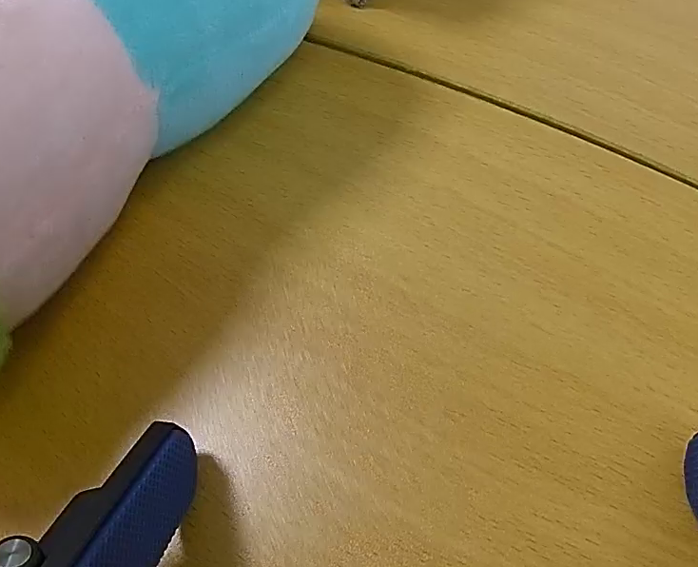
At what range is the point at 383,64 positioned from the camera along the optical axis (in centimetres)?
18.6

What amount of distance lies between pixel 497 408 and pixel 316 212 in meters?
0.07

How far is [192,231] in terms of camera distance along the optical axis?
0.15 metres

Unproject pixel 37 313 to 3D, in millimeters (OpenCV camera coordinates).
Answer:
(-88, 9, 147)

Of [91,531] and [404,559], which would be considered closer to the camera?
[91,531]

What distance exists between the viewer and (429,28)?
7.58 inches

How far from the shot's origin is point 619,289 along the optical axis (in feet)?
0.41

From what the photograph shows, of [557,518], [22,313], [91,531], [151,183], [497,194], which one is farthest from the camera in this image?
[151,183]

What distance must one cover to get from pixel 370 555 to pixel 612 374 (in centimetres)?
6.4

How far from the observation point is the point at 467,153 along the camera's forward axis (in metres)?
0.16

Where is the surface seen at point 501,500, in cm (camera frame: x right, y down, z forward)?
(2.8, 4.3, 10.5)

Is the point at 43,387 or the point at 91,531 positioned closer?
the point at 91,531

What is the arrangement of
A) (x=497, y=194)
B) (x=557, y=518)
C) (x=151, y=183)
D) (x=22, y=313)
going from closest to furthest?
1. (x=557, y=518)
2. (x=22, y=313)
3. (x=497, y=194)
4. (x=151, y=183)

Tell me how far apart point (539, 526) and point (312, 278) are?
0.250 ft

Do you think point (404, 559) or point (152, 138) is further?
point (152, 138)

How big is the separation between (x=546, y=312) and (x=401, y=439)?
0.143 feet

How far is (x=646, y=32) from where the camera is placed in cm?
18.2

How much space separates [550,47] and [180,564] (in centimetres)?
18.8

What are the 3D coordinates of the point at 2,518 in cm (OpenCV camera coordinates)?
(-8.6, 5.6, 11.5)

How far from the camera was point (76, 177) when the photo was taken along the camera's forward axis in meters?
0.12

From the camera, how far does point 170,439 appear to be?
10.5 centimetres

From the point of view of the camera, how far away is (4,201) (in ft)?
0.33

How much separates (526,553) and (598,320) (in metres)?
0.06
